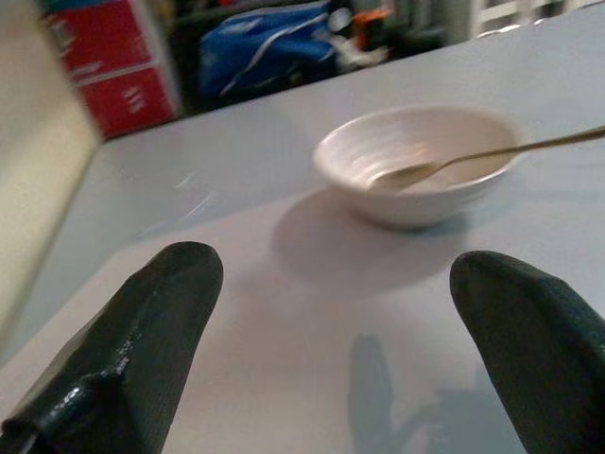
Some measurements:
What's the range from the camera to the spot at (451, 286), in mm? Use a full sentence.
Seen from the camera, the spot at (451, 286) lies at a depth of 104 mm.
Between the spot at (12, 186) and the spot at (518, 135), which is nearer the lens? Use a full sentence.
Measured from the camera, the closer of the spot at (518, 135) and the spot at (12, 186) is the spot at (518, 135).
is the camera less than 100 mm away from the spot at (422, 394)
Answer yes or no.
no
